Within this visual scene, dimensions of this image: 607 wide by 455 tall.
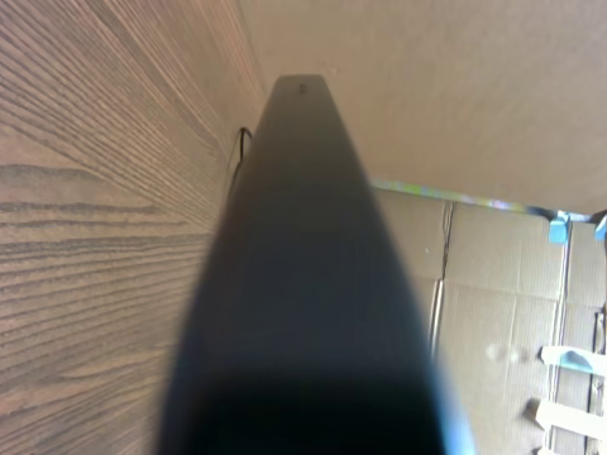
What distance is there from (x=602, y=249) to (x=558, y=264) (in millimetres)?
118

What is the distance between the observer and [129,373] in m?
0.333

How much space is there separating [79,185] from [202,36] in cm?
20.7

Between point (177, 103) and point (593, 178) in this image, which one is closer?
point (177, 103)

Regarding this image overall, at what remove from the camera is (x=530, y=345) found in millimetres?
1047

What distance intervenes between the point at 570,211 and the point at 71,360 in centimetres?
113.7

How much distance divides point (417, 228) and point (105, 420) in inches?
37.05

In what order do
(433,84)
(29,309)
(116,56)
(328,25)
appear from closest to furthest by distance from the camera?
(29,309), (116,56), (328,25), (433,84)

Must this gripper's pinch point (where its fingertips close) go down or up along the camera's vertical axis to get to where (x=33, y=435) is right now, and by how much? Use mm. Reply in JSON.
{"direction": "down", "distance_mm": 82}

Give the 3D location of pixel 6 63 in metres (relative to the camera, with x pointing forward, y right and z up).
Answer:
(0.170, -0.125, 0.069)

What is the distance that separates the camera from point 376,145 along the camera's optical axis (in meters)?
0.827

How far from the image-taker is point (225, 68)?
447 mm

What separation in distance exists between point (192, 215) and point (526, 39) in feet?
1.371

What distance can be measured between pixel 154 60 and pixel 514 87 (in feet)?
1.570

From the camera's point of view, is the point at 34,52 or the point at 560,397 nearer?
the point at 34,52

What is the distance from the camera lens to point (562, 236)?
107.1 centimetres

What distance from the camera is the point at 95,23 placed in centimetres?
22.2

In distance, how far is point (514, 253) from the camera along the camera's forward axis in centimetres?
108.0

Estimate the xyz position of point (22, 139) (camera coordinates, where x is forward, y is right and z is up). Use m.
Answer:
(0.185, -0.128, 0.040)

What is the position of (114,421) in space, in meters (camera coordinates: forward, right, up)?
(0.319, -0.148, -0.152)

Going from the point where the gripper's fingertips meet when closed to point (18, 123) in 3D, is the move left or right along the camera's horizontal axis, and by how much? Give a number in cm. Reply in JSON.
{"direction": "left", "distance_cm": 12.6}

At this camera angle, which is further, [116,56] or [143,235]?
[143,235]

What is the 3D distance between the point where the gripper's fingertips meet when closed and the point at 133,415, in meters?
0.325

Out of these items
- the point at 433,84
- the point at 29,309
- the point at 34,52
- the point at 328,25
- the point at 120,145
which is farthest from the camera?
the point at 433,84

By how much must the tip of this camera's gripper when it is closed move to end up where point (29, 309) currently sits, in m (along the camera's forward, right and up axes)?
(0.112, -0.138, -0.008)

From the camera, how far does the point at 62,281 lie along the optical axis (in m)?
0.229

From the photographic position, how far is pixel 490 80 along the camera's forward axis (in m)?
0.550
